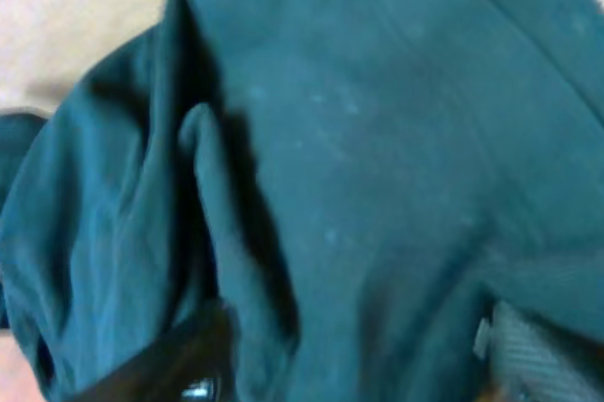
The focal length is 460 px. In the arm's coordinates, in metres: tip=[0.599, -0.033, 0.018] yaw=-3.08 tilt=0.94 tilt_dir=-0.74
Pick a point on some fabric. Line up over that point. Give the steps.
Fabric: pixel (434, 206)
Where the gripper would land: (449, 308)
Gap right in the picture ~ -0.002 m
Gap up in the picture ~ 0.026 m
Picture right, in the arm's axes = (cos(yaw), sin(yaw)) = (cos(-3.08), sin(-3.08)) = (-0.998, -0.062)
Picture up, in the arm's axes = (-sin(yaw), cos(yaw)) = (0.062, -0.998)
Move = gap right * picture right + gap up * picture up = -0.002 * (-0.998, -0.062) + 0.026 * (0.062, -0.998) = (0.004, -0.026) m
Goal = tip + move = (0.599, -0.033) + (0.004, -0.026) = (0.603, -0.059) m
Length of the move = sqrt(0.004**2 + (-0.026)**2) = 0.026 m
Lined up already (within 0.02 m)? 0.026 >= 0.02, so no
